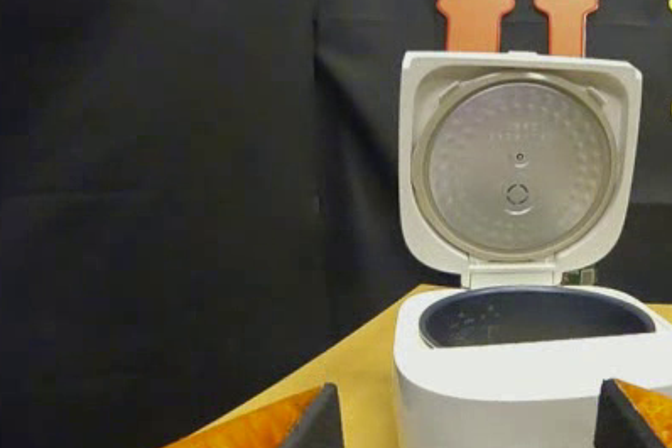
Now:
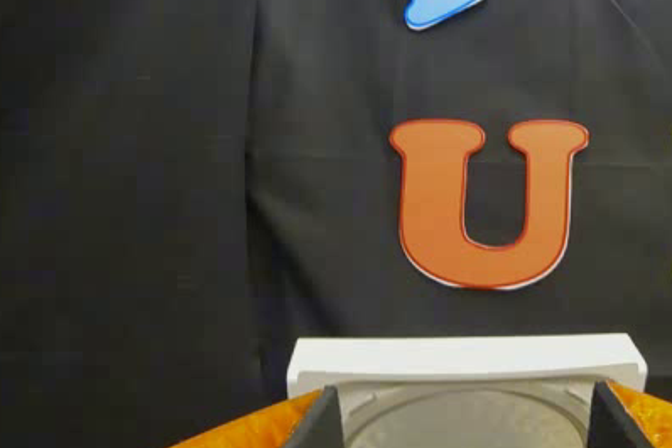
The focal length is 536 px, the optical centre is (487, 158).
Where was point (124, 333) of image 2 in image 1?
[206, 164]
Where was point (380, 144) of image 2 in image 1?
[428, 9]
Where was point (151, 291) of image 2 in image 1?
[233, 127]
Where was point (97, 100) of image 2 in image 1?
out of view
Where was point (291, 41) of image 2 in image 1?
out of view
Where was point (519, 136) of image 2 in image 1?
[543, 0]
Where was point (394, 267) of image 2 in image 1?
hidden
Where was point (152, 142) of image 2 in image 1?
[240, 6]
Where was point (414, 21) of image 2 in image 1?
out of view
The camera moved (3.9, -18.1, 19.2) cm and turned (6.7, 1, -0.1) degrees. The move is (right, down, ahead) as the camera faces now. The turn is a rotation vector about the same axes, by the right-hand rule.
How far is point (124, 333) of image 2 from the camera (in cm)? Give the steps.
In image 1: (206, 164)
Lens distortion: too large to triangulate
Depth by eye ≈ 60.2 cm
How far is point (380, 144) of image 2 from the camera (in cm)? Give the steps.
In image 1: (428, 9)
Lens distortion: too large to triangulate
Depth by eye ≈ 85.2 cm
